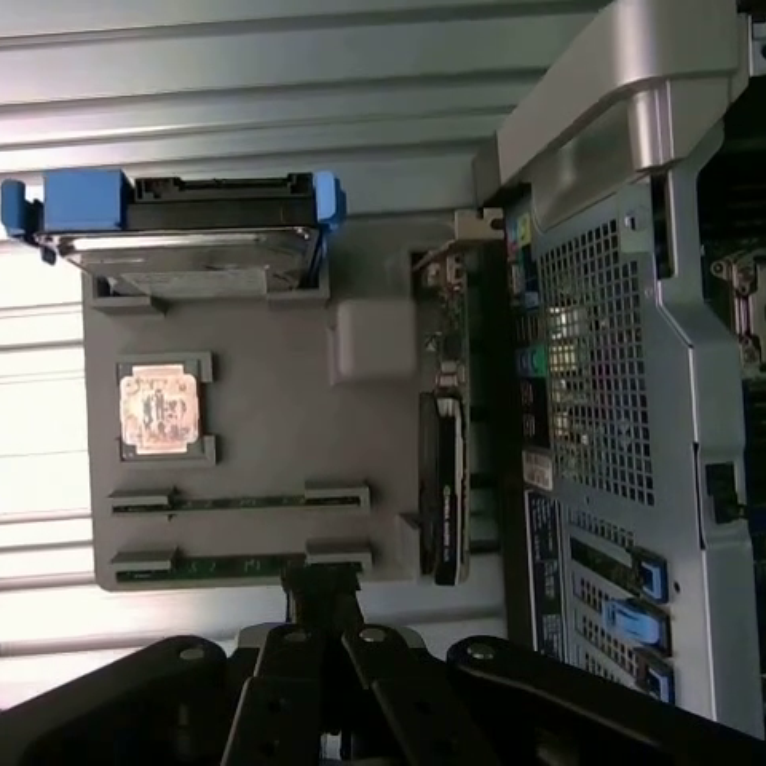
[request] Checking: how far is the silver processor chip at (158, 398) from my camera right now (millimetres)?
[reply] 350 mm
[request] For a two-finger grasp, how wide is the silver processor chip at (158, 398) (millimetres)?
[reply] 44 mm
